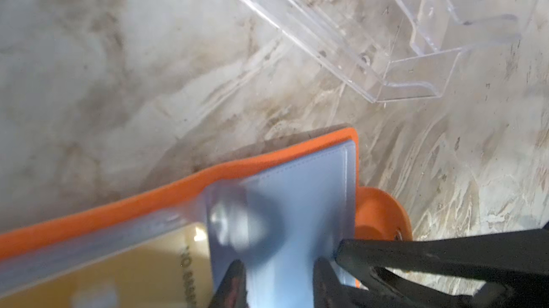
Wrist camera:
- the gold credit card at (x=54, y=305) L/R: left
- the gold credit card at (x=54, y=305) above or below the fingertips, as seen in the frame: below
